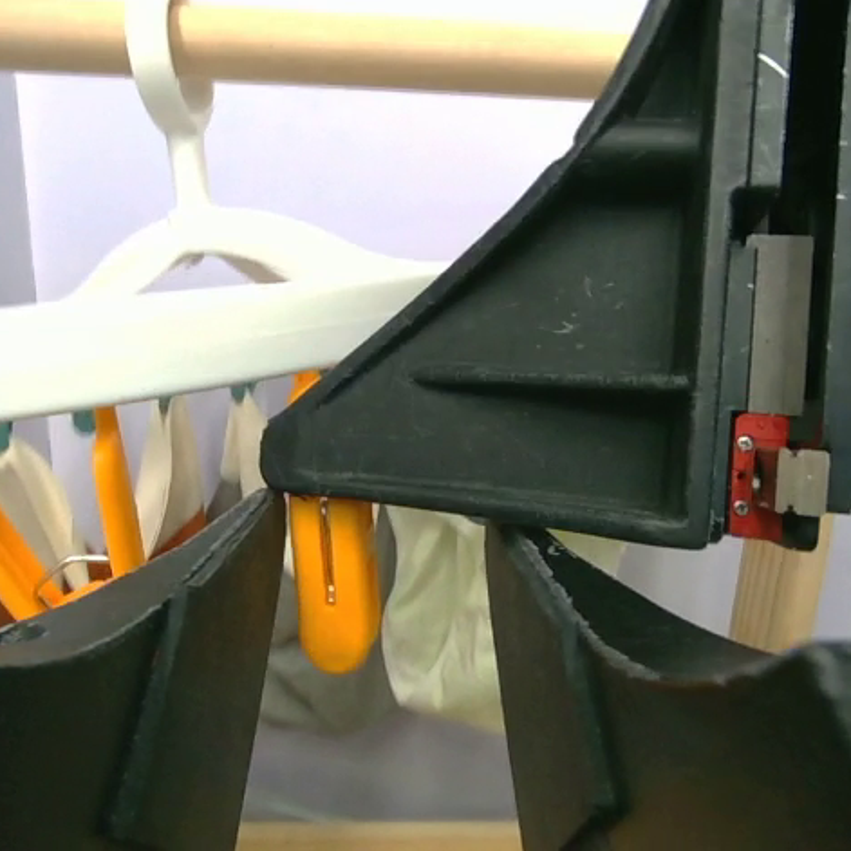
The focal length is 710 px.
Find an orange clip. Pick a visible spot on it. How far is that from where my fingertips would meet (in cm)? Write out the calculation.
Where the fingertips would meet: at (382, 506), depth ≈ 14.9 cm
Orange clip: at (331, 530), depth ≈ 13.6 cm
Ahead = object depth - fingertip depth = 13.6 - 14.9 = -1.3 cm
Right of the fingertips ≈ -0.9 cm
Down from the fingertips ≈ 0.3 cm
Distance = √(ahead² + right² + down²) = √((-1.3)² + (-0.9)² + 0.3²) = 1.6 cm
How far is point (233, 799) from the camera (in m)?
0.11
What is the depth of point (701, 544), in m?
0.10
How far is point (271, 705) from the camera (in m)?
0.57
